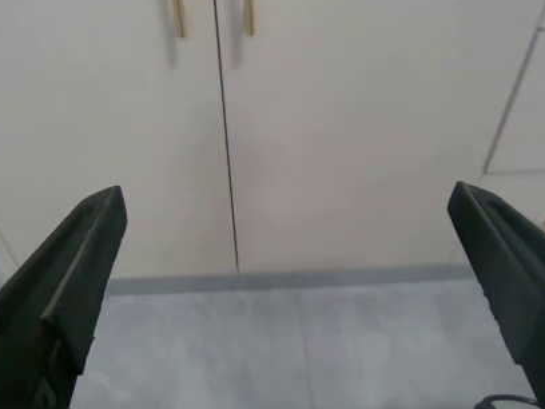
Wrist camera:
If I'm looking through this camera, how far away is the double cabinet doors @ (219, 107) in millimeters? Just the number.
591
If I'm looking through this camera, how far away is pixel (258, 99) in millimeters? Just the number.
589
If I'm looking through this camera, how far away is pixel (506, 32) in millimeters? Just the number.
556
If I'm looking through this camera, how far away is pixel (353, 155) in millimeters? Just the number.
666
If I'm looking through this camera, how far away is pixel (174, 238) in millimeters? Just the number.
758
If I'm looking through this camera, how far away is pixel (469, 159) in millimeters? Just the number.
692
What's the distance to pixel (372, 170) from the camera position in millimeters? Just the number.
690
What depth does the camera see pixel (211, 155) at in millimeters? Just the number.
645
